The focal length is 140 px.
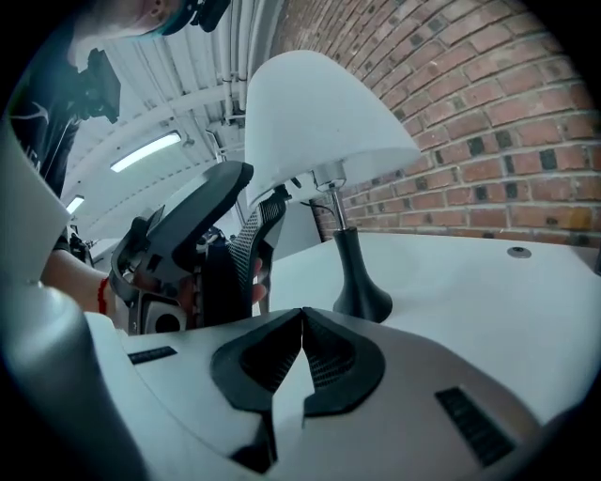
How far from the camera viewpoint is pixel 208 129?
166.1 cm

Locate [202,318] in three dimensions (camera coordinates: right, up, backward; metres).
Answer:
(-0.096, -0.078, -0.110)

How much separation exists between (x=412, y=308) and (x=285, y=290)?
0.296 meters

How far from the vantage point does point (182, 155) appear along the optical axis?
217.9 centimetres

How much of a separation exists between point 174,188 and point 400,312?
5028mm

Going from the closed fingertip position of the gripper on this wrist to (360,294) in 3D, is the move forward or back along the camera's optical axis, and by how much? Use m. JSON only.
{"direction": "forward", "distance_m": 0.085}

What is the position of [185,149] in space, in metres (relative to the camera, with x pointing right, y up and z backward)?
(-2.313, 1.763, -2.067)

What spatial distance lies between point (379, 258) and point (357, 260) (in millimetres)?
229

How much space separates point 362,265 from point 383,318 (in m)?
0.085

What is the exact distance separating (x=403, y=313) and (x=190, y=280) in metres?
0.276

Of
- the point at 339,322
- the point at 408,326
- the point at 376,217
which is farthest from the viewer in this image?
the point at 376,217

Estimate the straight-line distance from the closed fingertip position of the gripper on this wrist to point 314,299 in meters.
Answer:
0.206

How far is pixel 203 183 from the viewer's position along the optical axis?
0.090 meters

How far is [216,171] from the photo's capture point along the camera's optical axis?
0.091 meters

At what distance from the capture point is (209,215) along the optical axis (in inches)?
3.53

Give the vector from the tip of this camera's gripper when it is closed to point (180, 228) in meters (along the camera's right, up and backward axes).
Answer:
(-0.085, 0.060, 0.018)

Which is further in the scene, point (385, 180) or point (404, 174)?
point (385, 180)

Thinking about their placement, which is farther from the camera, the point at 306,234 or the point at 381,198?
the point at 306,234

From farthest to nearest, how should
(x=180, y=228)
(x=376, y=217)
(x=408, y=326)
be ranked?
(x=376, y=217) → (x=408, y=326) → (x=180, y=228)

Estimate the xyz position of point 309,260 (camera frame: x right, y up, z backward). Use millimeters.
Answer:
(30, -88, -556)

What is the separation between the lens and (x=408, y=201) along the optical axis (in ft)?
1.393

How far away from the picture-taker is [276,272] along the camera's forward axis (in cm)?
54.0

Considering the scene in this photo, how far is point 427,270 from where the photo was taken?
0.233m

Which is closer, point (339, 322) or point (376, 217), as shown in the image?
point (339, 322)

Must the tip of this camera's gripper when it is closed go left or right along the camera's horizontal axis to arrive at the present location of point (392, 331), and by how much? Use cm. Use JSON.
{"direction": "right", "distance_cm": 4.7}

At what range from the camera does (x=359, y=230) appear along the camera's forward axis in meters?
0.742

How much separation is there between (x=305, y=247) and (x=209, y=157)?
132.15 inches
